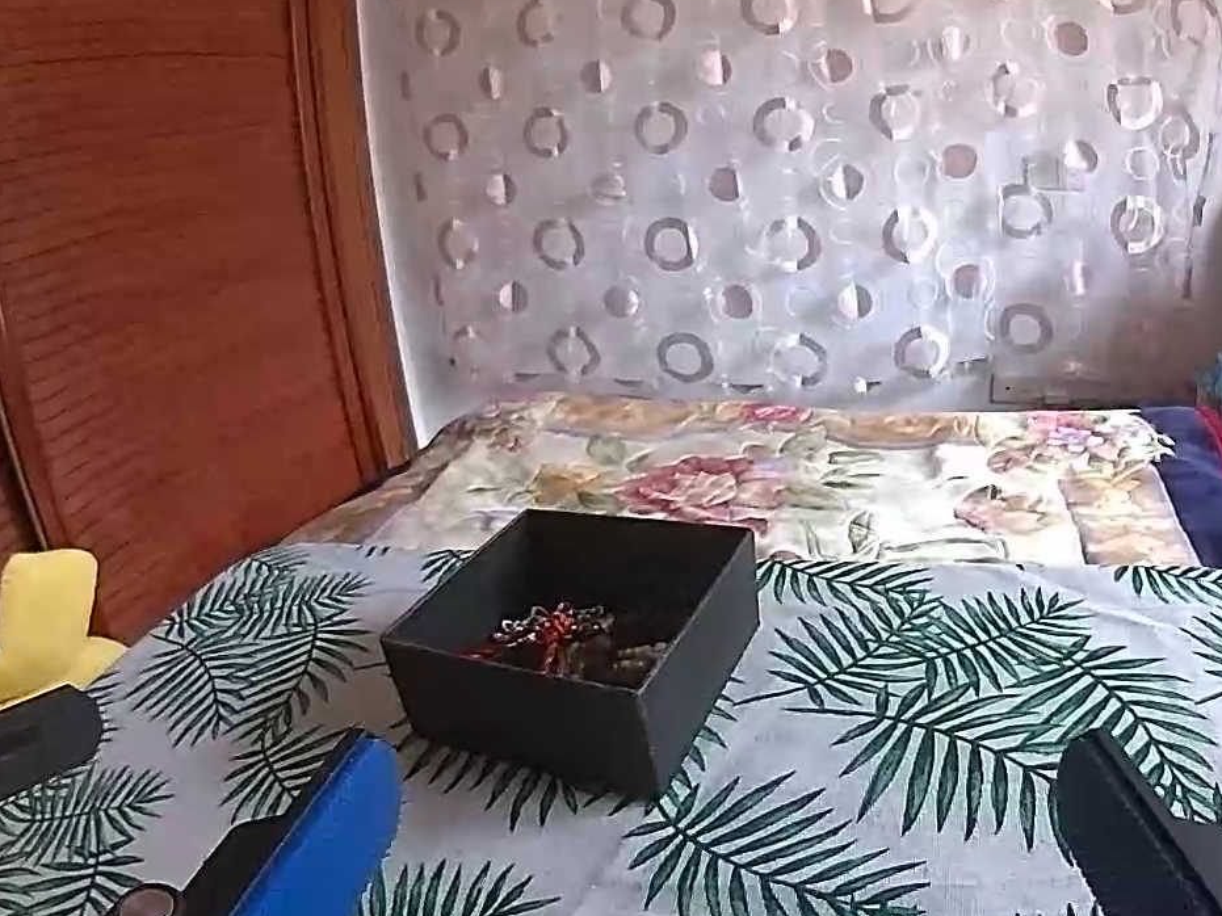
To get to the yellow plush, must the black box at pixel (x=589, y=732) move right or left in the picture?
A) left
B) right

A

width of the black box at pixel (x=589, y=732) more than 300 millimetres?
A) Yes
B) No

B

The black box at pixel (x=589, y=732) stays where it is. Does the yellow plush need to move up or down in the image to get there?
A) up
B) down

B

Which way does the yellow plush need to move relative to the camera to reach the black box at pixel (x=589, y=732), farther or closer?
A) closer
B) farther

A

